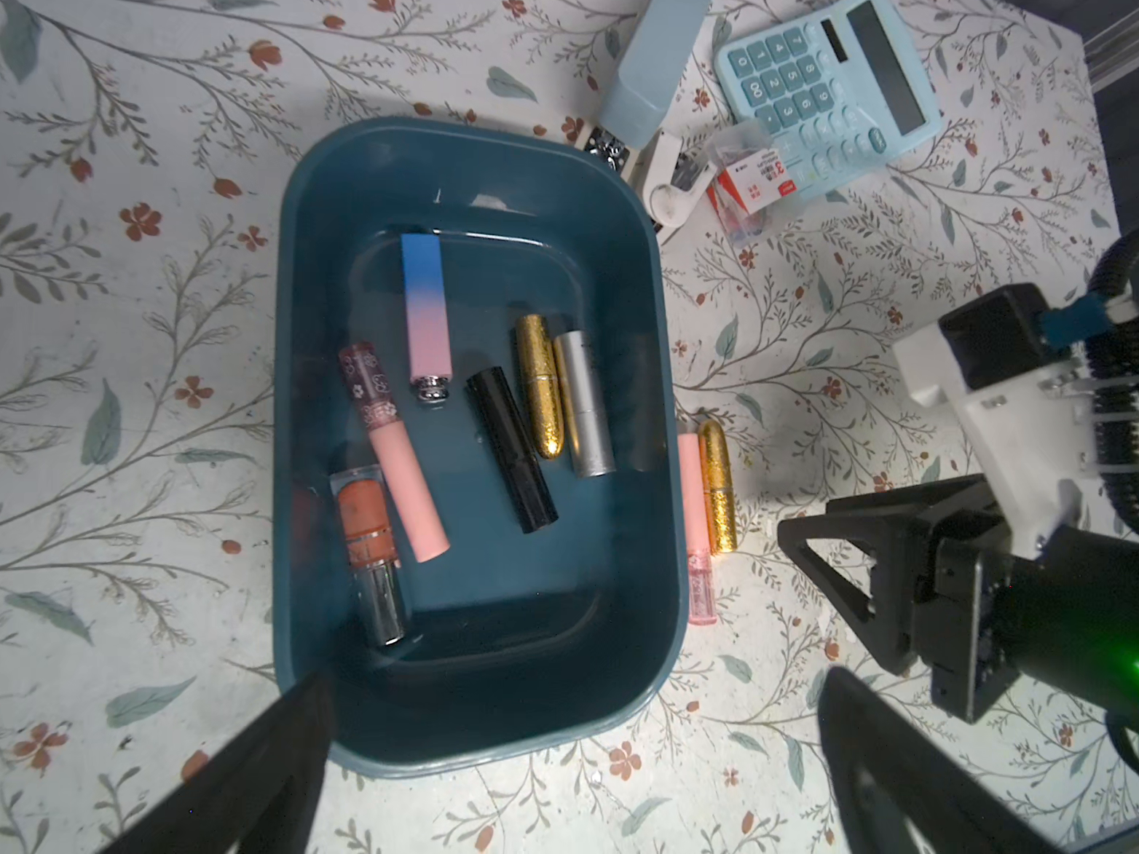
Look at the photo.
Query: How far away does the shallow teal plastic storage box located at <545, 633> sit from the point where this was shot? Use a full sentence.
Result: Measured from the camera, the shallow teal plastic storage box located at <545, 633> is 25.8 centimetres away.
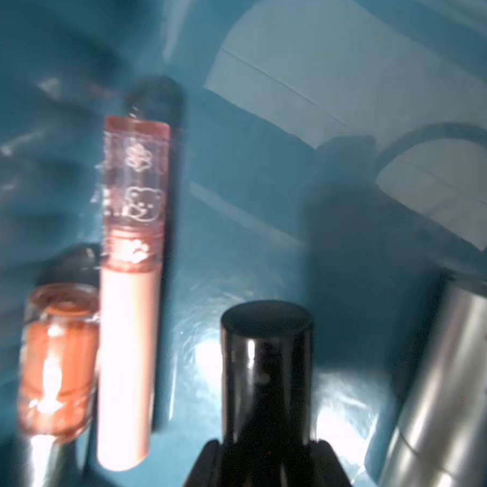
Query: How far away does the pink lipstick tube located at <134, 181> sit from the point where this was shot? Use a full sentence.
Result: Measured from the camera, the pink lipstick tube located at <134, 181> is 9.4 centimetres away.
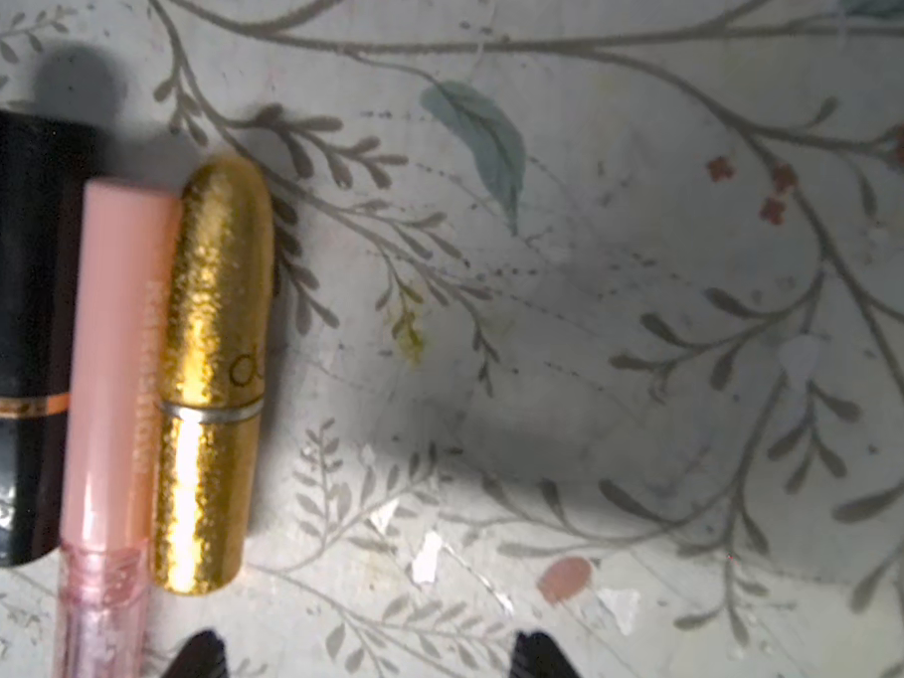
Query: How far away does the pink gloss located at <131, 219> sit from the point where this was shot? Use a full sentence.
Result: Measured from the camera, the pink gloss located at <131, 219> is 11.5 centimetres away.
